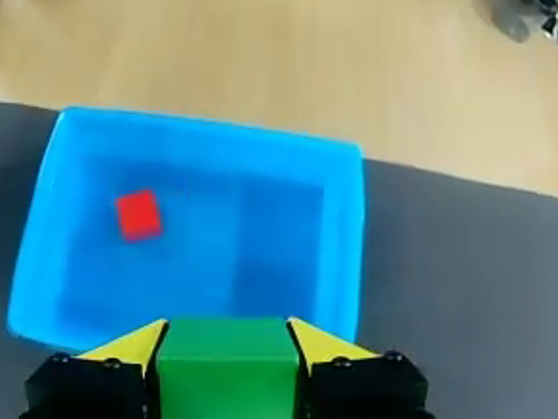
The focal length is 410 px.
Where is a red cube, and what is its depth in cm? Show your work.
Position in the image: (141, 212)
Opposite edges: (135, 193), (142, 238)
Apparent span = √((142 - 135)² + (238 - 193)²) = 46 px
Actual span ≈ 3.4 cm
Depth = focal length · actual span / apparent span = 410 · 3.4 / 46 = 30.3 cm
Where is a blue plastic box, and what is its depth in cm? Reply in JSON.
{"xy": [40, 244], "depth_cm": 25.2}
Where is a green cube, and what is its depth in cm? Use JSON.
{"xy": [225, 395], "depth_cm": 8.6}
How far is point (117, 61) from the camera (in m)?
1.226
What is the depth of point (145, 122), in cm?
27.6
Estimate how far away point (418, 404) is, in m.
0.071
